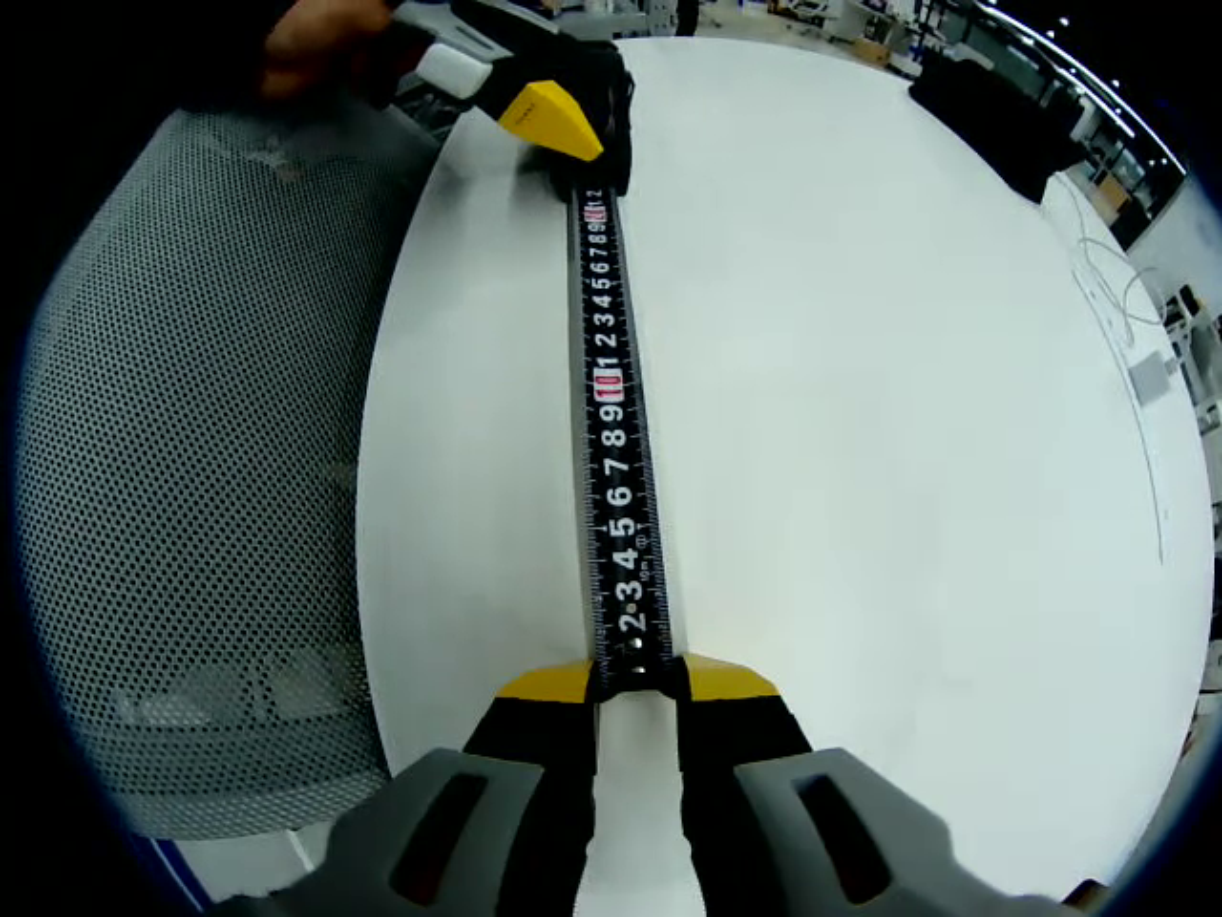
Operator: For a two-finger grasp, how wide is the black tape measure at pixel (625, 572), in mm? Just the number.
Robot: 22
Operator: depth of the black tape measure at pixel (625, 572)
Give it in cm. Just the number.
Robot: 12
